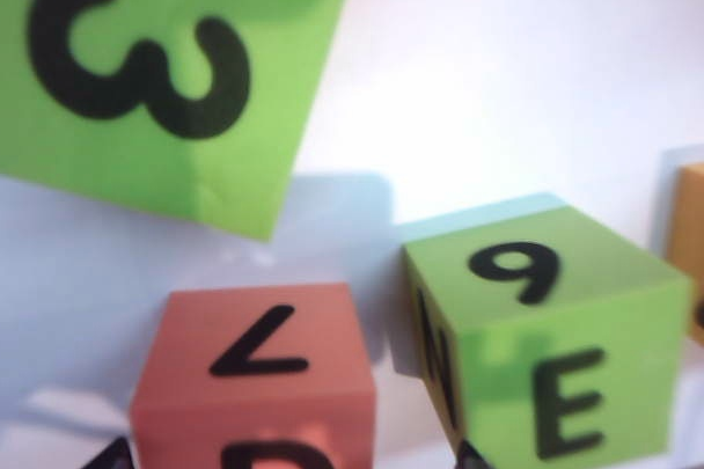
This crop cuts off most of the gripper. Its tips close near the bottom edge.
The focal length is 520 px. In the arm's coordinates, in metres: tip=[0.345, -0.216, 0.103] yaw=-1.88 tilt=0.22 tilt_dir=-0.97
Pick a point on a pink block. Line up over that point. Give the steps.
Pink block: at (253, 410)
Where the gripper would land: (289, 402)
Gap right in the image ≈ -0.008 m
Gap up in the image ≈ -0.001 m
Image right, in the arm's axes = (cos(yaw), sin(yaw)) = (cos(-1.88), sin(-1.88)) = (-0.304, -0.953)
Image up, in the arm's axes = (-sin(yaw), cos(yaw)) = (0.953, -0.304)
Move = gap right · image right + gap up · image up = -0.008 · (-0.304, -0.953) + (-0.001) · (0.953, -0.304) = (0.001, 0.008) m
Goal = tip + move = (0.345, -0.216) + (0.001, 0.008) = (0.346, -0.208) m
Distance to move = √(0.001² + 0.008²) = 0.008 m
Already lined up (within 0.02 m)? 0.008 < 0.02, so yes
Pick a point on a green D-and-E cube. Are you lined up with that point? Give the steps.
Green D-and-E cube: at (550, 323)
Where the gripper would land: (289, 402)
Gap right in the image ≈ 0.056 m
Gap up in the image ≈ 0.017 m
Image right, in the arm's axes = (cos(yaw), sin(yaw)) = (cos(-1.88), sin(-1.88)) = (-0.304, -0.953)
Image up, in the arm's axes = (-sin(yaw), cos(yaw)) = (0.953, -0.304)
Move = gap right · image right + gap up · image up = 0.056 · (-0.304, -0.953) + 0.017 · (0.953, -0.304) = (-0.001, -0.059) m
Goal = tip + move = (0.345, -0.216) + (-0.001, -0.059) = (0.344, -0.275) m
Distance to move = √((-0.001)² + (-0.059)²) = 0.059 m
Lined up (within 0.02 m)? 0.059 ≥ 0.02, so no
